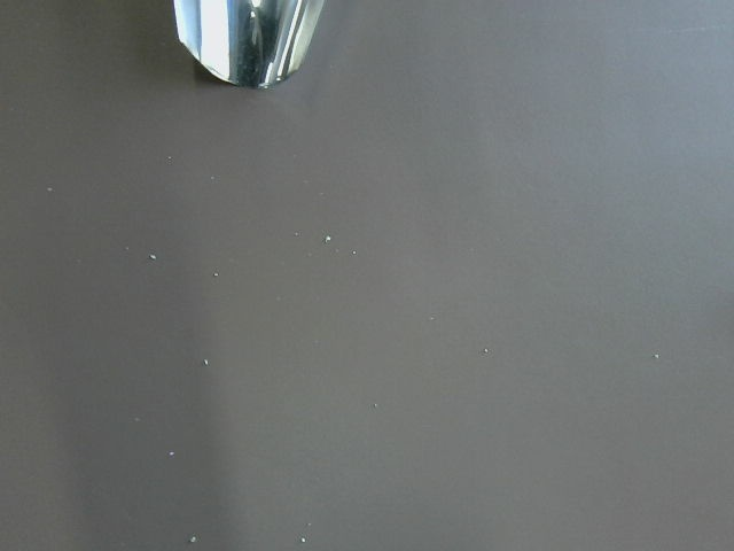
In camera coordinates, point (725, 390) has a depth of 360 mm.
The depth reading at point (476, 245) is 336 mm.
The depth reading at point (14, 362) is 313 mm.
